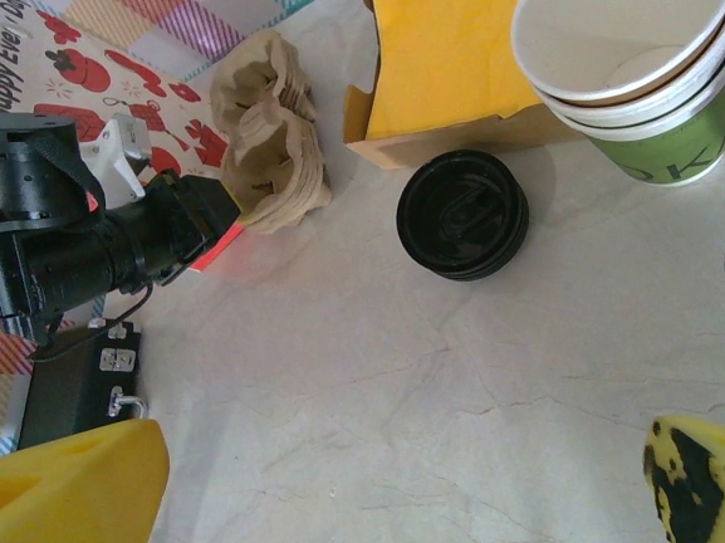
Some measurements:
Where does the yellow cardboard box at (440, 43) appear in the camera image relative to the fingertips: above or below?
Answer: Above.
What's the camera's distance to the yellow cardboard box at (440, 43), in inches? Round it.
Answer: 16 in.
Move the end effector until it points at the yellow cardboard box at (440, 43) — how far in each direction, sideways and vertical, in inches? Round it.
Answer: Right 1 in; up 2 in.
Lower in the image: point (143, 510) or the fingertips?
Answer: Point (143, 510).
